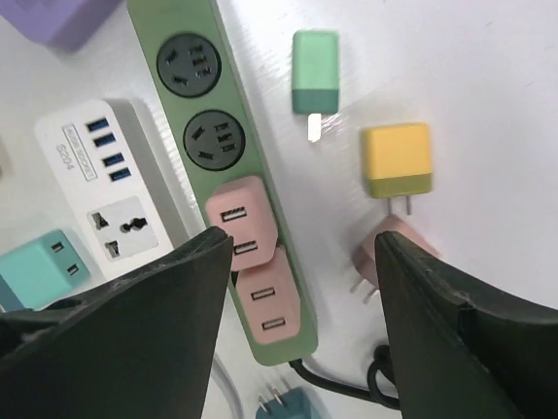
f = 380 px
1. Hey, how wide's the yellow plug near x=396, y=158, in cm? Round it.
4 centimetres
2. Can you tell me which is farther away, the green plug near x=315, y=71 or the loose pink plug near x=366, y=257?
the loose pink plug
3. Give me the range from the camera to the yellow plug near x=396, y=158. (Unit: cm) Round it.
24 centimetres
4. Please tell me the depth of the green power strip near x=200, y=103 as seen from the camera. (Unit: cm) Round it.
22 centimetres
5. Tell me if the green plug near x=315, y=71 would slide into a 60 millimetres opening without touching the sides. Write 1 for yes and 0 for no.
1
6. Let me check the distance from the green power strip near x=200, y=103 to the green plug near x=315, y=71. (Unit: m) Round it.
0.07 metres
